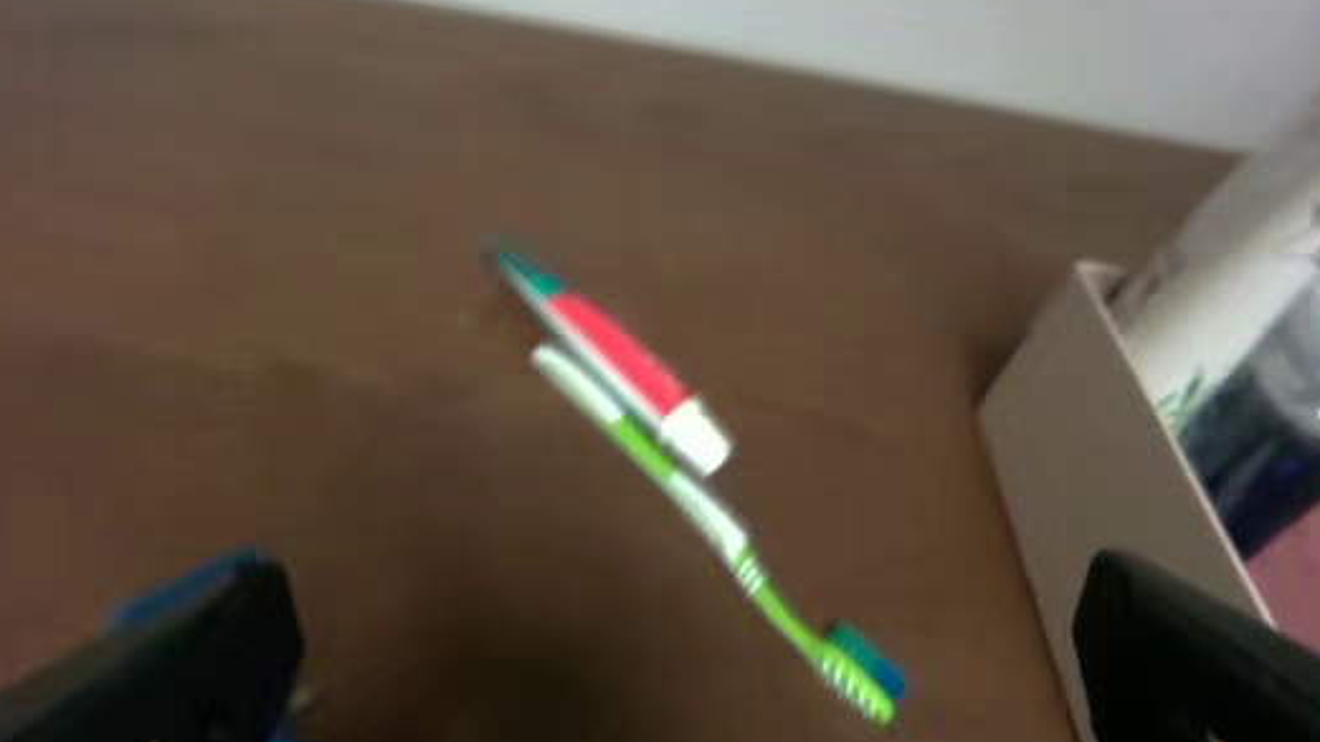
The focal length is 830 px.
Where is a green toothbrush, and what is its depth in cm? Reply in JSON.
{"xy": [839, 654], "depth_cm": 26.9}
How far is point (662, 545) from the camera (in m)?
0.29
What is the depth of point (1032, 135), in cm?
64.0
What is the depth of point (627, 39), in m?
0.60
